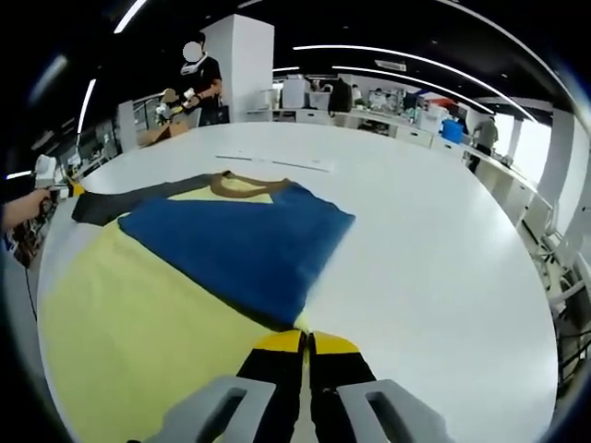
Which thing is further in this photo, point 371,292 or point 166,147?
point 166,147

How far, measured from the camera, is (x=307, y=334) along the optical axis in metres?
0.12

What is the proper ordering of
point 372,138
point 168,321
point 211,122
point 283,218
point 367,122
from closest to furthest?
point 168,321, point 283,218, point 372,138, point 211,122, point 367,122

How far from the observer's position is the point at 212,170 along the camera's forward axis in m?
0.34

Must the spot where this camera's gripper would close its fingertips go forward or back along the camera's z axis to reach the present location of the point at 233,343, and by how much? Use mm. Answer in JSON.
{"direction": "back", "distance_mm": 19}

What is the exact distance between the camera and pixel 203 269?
152 mm

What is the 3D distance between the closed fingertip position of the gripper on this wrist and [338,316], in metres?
0.01

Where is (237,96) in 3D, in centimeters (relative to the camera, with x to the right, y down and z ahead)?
(-86.7, -190.5, 196.9)

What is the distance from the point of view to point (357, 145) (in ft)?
1.68

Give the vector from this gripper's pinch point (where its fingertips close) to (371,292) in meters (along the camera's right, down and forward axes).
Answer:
(0.043, -0.014, 0.016)

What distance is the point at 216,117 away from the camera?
1.30m

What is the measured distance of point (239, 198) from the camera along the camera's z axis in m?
0.24

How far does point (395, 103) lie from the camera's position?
3928 millimetres

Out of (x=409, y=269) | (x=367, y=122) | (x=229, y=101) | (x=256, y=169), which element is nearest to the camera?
(x=409, y=269)

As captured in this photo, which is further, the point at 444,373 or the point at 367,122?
the point at 367,122

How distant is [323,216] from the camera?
21.4 cm

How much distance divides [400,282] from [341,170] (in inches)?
9.87

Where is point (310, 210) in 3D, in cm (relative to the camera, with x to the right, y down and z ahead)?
(0.9, -3.3, 22.0)

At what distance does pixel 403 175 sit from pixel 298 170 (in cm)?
21.1

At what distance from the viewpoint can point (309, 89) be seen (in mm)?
1780

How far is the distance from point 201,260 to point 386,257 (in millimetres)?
171

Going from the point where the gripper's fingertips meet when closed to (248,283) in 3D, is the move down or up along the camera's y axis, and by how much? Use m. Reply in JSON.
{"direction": "up", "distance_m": 0.021}

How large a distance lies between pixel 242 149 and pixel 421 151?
1.972 ft

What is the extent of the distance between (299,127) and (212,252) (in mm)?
736

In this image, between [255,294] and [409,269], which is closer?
[255,294]

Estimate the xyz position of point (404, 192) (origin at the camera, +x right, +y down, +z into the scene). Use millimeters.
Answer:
(166, -78, 284)

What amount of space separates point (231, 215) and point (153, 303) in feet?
0.42
